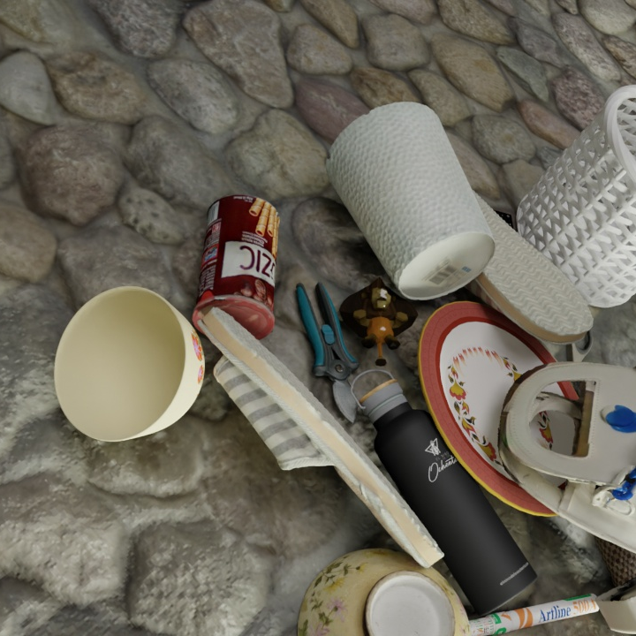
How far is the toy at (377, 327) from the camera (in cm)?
77.6
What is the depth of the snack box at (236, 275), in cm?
73.8
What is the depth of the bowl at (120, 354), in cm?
64.2
